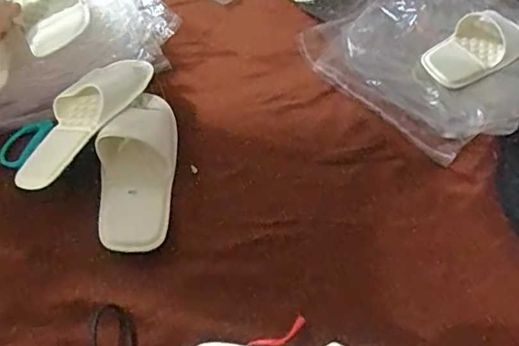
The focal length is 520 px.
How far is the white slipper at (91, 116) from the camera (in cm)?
68.5
